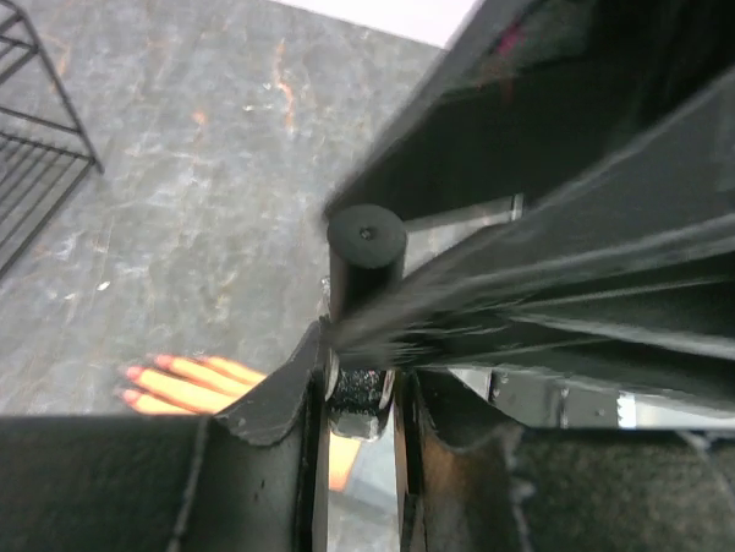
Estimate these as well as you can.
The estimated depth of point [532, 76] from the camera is 8.5 centimetres.
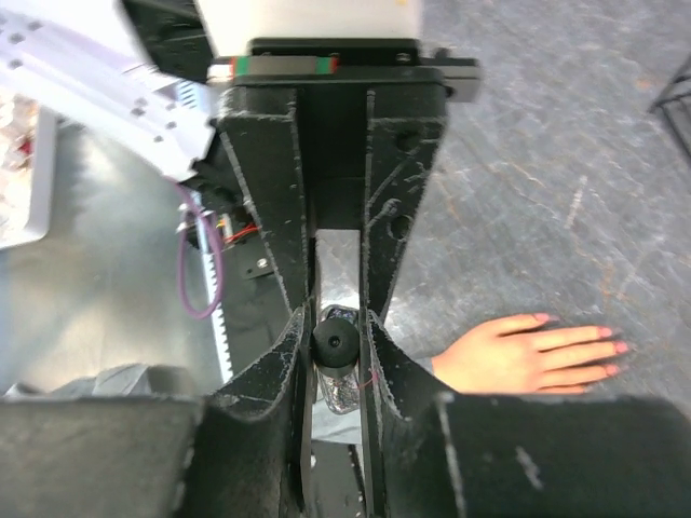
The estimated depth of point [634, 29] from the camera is 51.3 centimetres.
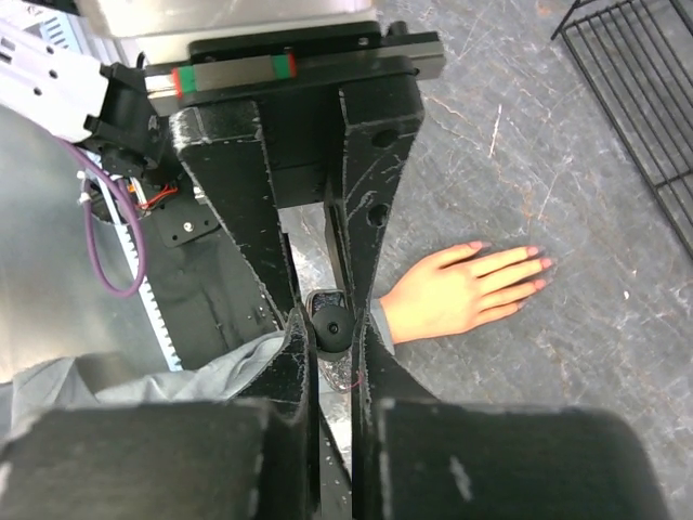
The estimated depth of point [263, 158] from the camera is 11.1 centimetres.
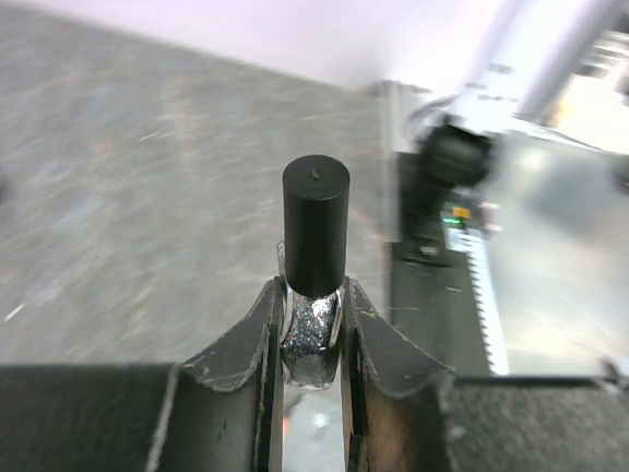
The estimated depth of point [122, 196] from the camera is 49.1 centimetres.
